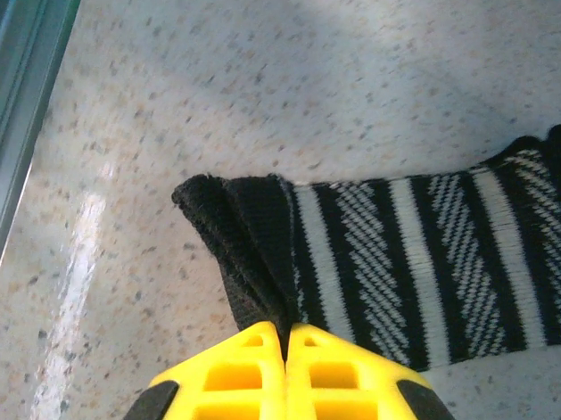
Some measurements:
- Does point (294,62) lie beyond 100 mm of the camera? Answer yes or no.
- yes
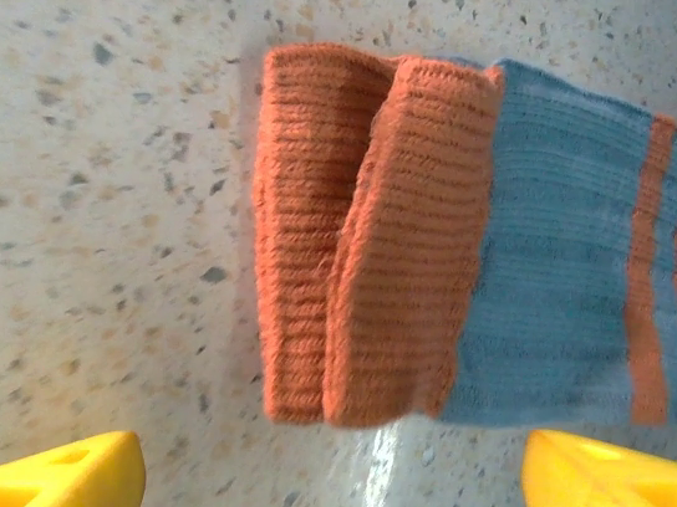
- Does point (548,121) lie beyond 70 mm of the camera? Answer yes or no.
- yes
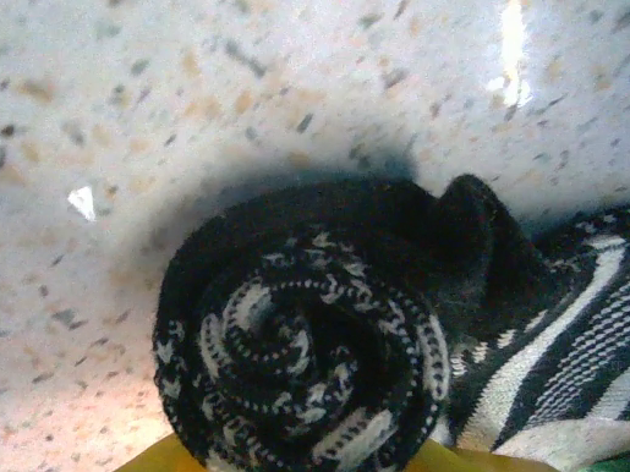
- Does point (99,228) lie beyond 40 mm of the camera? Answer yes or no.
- yes
